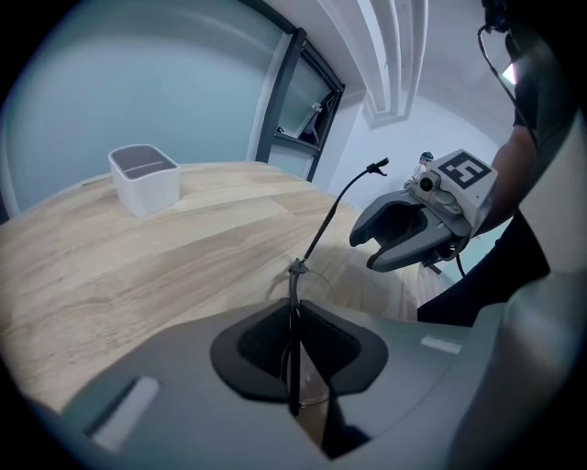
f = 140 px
Give me the direct distance from point [340, 127] to point [291, 247]. Report lengths in m. Tell me briefly.
Straight line: 1.8 metres.
If you stretched a string from point [293, 264] straight to point [215, 162], how long would it be? Report lengths in m. Tell me briefly.
roughly 0.5 metres
Let me know whether point [340, 127] is farther from the camera than 0.8 metres.
Yes
From where the camera sits, does point [304, 117] lie nearer than point [291, 247]?
No
